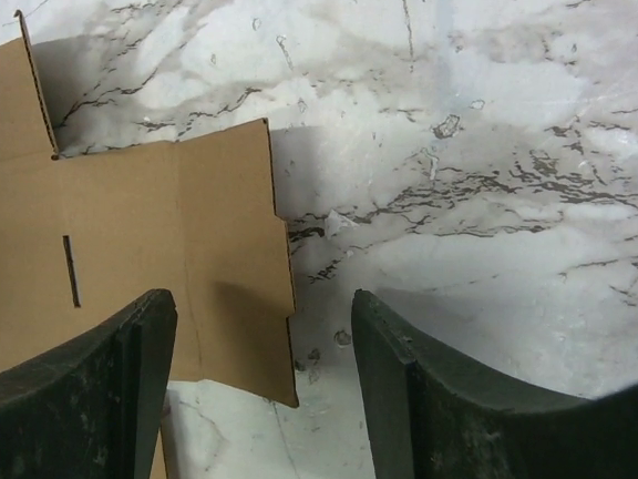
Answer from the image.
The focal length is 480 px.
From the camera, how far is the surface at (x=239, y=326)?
approximately 162 mm
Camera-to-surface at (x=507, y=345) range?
approximately 143 mm
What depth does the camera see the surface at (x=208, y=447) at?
approximately 180 mm
